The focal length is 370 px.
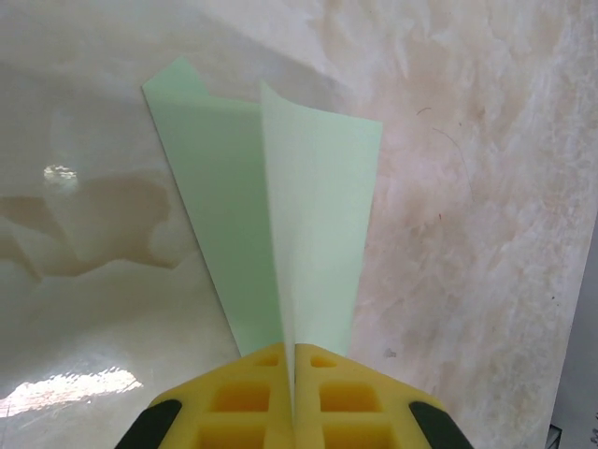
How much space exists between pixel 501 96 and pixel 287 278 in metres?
0.199

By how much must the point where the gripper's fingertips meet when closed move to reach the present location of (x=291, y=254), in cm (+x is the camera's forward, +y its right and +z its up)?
(4.6, -0.2, 2.4)

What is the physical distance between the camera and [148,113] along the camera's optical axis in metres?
0.100

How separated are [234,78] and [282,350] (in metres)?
0.082

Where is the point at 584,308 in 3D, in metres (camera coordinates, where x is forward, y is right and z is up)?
(0.498, 0.400, -0.110)

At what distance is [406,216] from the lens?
0.621 ft

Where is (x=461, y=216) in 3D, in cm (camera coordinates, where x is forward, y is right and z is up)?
(22.8, 10.5, 0.7)

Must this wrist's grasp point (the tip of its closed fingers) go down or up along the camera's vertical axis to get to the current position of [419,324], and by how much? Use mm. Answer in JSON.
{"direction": "down", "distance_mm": 23}

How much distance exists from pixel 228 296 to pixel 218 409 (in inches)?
2.31

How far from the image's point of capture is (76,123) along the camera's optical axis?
0.294 feet

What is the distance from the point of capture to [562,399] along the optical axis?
1.712ft

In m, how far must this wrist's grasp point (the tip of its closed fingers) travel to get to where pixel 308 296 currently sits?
0.058

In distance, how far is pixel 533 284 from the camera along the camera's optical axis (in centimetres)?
34.9

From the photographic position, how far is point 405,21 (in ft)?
0.536

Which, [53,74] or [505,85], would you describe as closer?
[53,74]

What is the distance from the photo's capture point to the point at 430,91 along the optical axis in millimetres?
185

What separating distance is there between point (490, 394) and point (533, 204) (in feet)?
0.554

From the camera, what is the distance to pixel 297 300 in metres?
0.148

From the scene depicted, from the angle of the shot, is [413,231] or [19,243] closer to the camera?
[19,243]

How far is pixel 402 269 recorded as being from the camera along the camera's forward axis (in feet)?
0.640

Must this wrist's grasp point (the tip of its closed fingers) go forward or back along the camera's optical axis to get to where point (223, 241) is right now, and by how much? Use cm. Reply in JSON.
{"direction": "forward", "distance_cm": 2.6}

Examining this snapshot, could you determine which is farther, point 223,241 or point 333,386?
point 223,241

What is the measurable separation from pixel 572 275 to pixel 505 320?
20.4 centimetres

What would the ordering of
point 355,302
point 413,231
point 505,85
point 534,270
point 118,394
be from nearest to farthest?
point 118,394 < point 355,302 < point 413,231 < point 505,85 < point 534,270

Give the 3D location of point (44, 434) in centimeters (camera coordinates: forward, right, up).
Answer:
(9.7, -6.6, -5.5)

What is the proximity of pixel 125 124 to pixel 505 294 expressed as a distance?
31.4 centimetres

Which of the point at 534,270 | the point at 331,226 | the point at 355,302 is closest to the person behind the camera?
the point at 331,226
